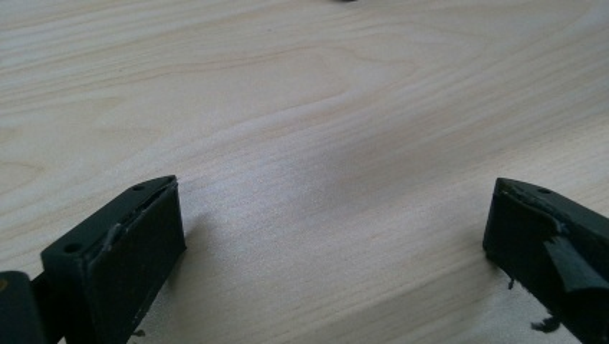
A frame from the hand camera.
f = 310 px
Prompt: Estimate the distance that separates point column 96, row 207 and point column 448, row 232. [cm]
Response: Looks like 12.3 cm.

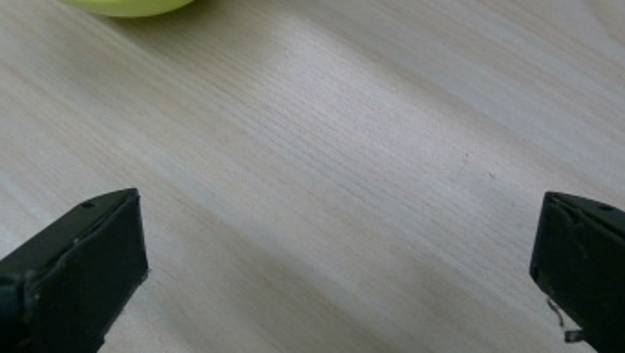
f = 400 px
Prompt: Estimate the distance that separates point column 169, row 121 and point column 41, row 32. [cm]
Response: Looks like 6.5 cm.

